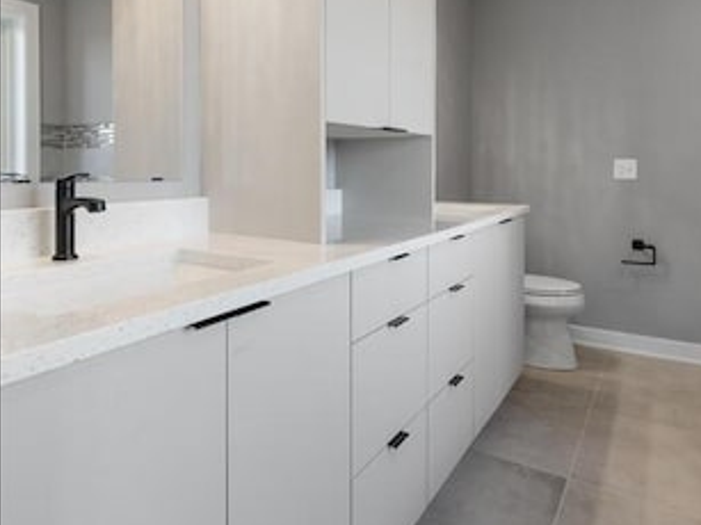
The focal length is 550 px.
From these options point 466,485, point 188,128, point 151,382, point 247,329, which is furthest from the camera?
point 466,485

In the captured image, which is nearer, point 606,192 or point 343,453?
point 343,453

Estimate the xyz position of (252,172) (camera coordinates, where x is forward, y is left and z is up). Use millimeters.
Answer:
(1480, 265, 247)

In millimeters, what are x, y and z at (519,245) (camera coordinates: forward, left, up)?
(2435, -747, 82)

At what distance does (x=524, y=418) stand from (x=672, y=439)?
0.54m

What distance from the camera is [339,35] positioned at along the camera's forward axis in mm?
1390

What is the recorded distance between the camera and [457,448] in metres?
1.87

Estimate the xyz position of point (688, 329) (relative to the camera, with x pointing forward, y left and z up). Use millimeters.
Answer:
(2946, -1786, -346)

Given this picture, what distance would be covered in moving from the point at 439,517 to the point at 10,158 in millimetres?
1469

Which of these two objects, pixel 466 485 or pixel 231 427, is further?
pixel 466 485

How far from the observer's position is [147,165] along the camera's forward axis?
1.43 m

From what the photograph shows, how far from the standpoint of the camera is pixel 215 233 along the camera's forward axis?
157 cm

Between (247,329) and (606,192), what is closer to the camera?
(247,329)

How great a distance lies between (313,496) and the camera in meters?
1.12

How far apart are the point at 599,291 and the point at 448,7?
6.01ft

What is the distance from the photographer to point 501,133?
10.9ft

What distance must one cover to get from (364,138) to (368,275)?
85 cm

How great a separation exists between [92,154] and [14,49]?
276mm

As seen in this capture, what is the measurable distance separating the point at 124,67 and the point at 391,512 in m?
1.28

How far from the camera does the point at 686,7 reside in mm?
2723

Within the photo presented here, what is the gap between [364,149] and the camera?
201 centimetres

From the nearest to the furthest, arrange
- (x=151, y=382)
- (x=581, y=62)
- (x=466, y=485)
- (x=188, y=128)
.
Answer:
(x=151, y=382) < (x=188, y=128) < (x=466, y=485) < (x=581, y=62)

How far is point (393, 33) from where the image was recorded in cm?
166
